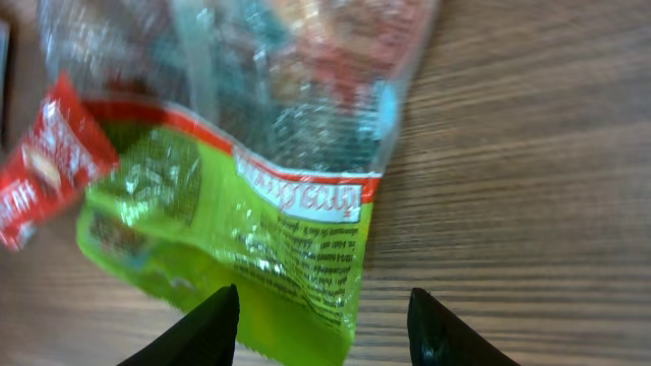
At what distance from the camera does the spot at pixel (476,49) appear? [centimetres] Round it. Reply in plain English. Roughly 10 cm from the viewpoint.
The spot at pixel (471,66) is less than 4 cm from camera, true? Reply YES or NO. NO
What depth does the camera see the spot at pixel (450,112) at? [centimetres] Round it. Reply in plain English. Close to 11 cm.
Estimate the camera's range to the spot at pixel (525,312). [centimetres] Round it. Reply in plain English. Looks like 12 cm.
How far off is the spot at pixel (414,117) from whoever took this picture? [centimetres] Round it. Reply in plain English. 11 cm.
